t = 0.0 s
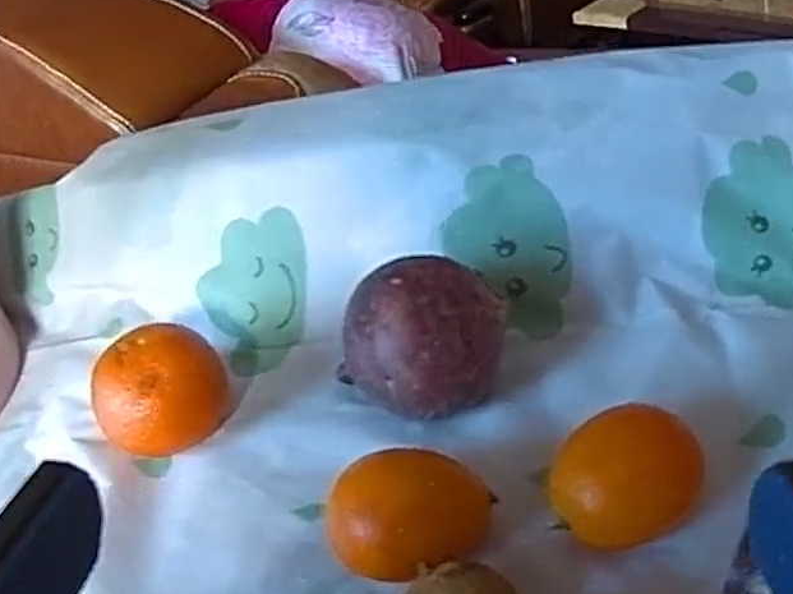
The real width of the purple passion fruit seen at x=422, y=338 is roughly 48mm.
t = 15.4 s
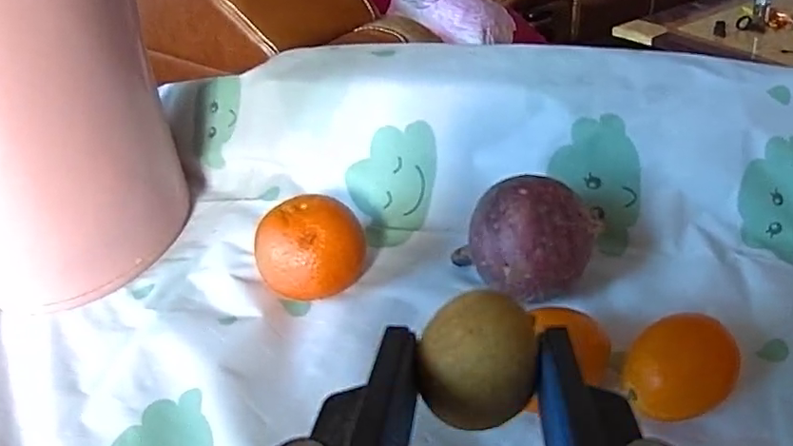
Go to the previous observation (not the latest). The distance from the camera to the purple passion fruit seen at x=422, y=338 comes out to 216mm.
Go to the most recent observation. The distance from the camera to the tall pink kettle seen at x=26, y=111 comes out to 184mm.
